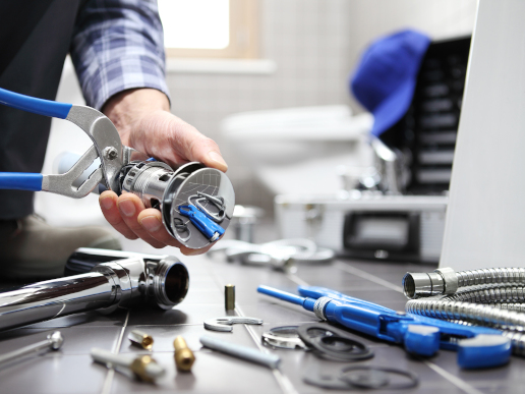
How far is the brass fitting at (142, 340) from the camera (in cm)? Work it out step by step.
Edges: (129, 334), (152, 344)
Real size across the line of sight: about 2.2 cm
Apparent size = sqrt((152 - 129)^2 + (344 - 334)^2) = 25 px
Focal length: about 510 px
Depth = focal length * real size / apparent size = 510 * 2.2 / 25 = 44.9 cm
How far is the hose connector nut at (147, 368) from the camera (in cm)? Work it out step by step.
Edges: (135, 358), (156, 378)
Real size across the line of sight: about 2.1 cm
Apparent size = sqrt((156 - 135)^2 + (378 - 358)^2) = 29 px
Depth = focal length * real size / apparent size = 510 * 2.1 / 29 = 36.9 cm
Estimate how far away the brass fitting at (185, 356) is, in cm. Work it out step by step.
Edges: (178, 335), (187, 371)
Real size across the line of sight: about 2.9 cm
Apparent size = sqrt((187 - 178)^2 + (371 - 335)^2) = 37 px
Depth = focal length * real size / apparent size = 510 * 2.9 / 37 = 40.0 cm
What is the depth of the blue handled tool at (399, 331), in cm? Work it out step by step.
Edges: (257, 289), (511, 351)
Real size across the line of sight: about 22.4 cm
Apparent size = sqrt((511 - 257)^2 + (351 - 289)^2) = 261 px
Depth = focal length * real size / apparent size = 510 * 22.4 / 261 = 43.8 cm
